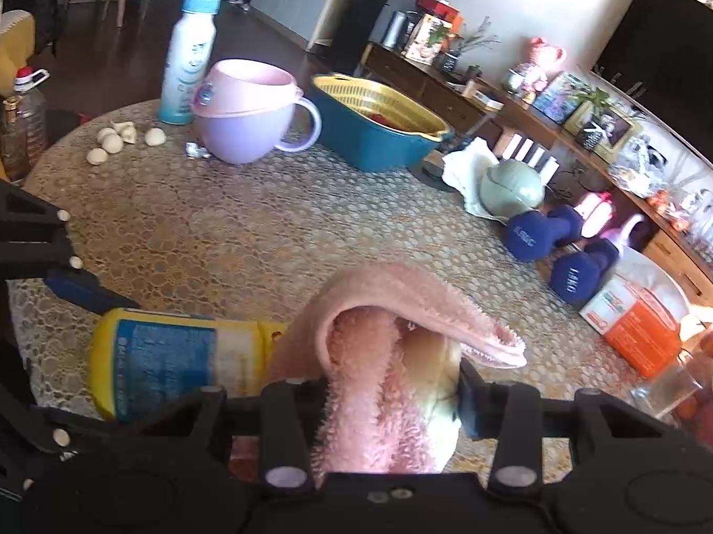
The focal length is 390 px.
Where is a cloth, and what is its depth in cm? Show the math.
Pixel: (383, 329)
Edges: (299, 313), (456, 437)
Size in the image = √((456 − 299)² + (437 − 313)²) = 200 px
Real size ≈ 6.2 cm
Distance = focal length × real size ÷ size in the image = 390 × 6.2 ÷ 200 = 12.1 cm
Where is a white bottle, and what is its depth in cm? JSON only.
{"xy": [191, 42], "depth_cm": 32.0}
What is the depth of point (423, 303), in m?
0.120
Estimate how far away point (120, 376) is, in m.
0.129
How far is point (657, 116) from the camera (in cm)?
140.9
